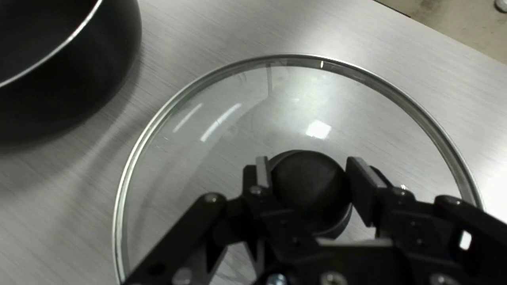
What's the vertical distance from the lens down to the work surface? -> 0.286m
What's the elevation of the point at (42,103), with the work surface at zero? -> 0.081m
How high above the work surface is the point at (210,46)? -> 0.000m
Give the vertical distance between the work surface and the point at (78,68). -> 0.089m
